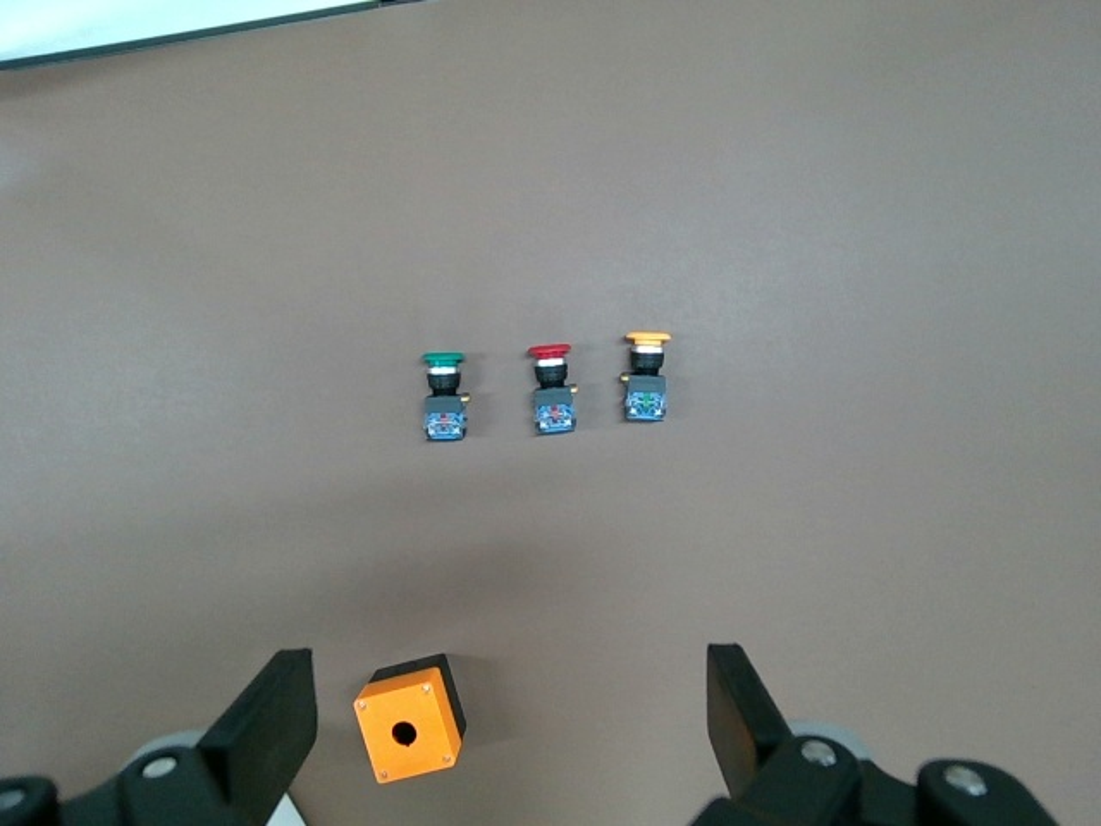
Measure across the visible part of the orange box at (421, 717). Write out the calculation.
Real size ≈ 8.7 cm
Endpoints: (359, 733), (458, 708)
Size in pixels = √((458 - 359)² + (733 - 708)²) = 102 px
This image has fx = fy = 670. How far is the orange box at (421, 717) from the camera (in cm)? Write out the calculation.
Distance from the camera = focal length × real size / size in pixels = 670 × 8.7 / 102 = 57.1 cm
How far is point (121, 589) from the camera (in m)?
0.643
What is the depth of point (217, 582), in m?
0.639
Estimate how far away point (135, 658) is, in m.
0.647
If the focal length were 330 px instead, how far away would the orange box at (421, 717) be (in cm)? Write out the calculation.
Distance from the camera = focal length × real size / size in pixels = 330 × 8.7 / 102 = 28.1 cm
